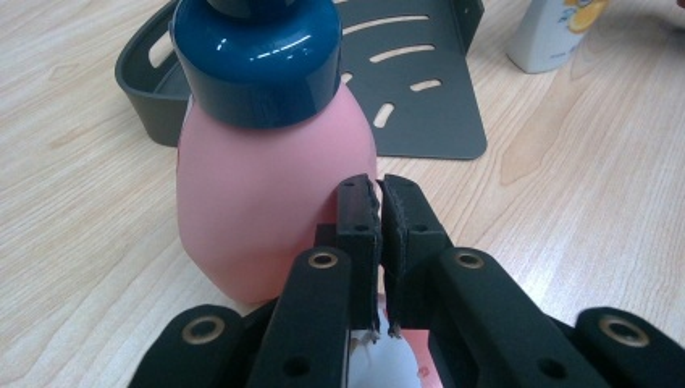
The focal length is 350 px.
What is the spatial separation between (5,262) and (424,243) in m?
0.208

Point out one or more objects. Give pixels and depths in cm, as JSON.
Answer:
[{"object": "pink bottle", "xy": [259, 201], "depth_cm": 9.8}]

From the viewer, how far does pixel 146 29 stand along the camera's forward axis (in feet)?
0.690

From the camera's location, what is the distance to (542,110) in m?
0.251

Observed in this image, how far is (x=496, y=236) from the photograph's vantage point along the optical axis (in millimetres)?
196

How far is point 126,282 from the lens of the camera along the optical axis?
0.560 ft

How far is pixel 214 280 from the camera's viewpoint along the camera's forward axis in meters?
0.140

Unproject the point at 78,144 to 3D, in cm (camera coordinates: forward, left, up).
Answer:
(21.1, 16.0, 3.0)

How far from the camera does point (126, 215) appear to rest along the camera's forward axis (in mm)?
189

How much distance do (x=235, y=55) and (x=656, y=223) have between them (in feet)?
0.830

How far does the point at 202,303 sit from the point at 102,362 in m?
0.046

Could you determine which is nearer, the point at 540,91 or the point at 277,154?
the point at 277,154

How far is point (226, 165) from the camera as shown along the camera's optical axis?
94 mm

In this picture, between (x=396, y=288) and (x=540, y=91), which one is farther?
(x=540, y=91)

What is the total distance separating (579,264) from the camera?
19.1 cm

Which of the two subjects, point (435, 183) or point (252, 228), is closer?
point (252, 228)

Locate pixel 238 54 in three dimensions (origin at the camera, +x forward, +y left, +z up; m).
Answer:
(0.072, 0.022, 0.029)

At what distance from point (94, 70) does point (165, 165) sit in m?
0.105
